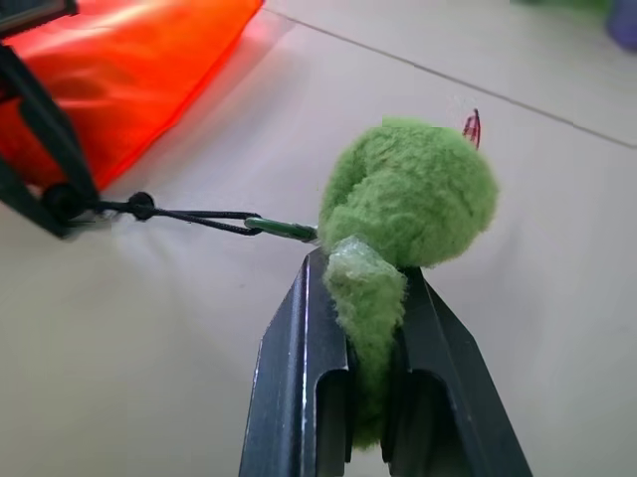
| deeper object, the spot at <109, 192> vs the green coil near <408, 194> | the spot at <109, 192> |
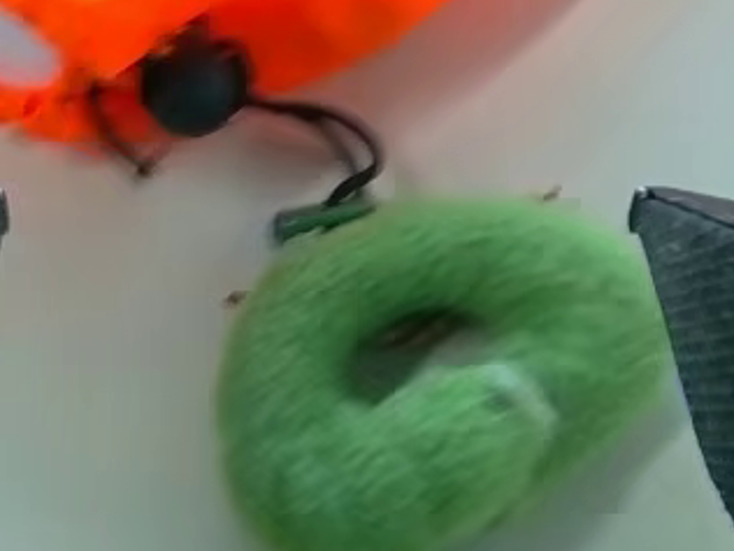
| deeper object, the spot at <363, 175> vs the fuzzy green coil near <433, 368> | the spot at <363, 175> |
